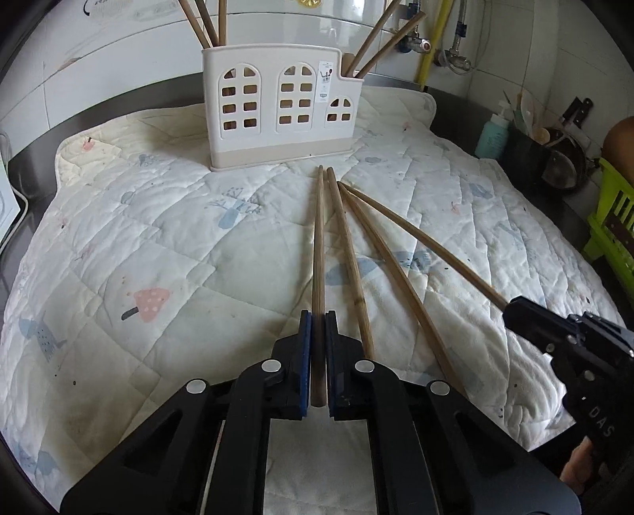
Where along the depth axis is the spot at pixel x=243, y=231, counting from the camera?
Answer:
The depth is 18.1 cm.
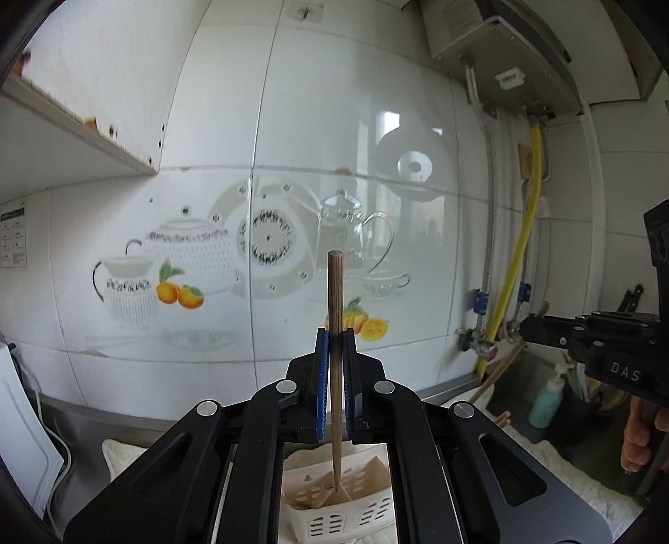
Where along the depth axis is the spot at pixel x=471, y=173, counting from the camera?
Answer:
The depth is 40.0 cm.
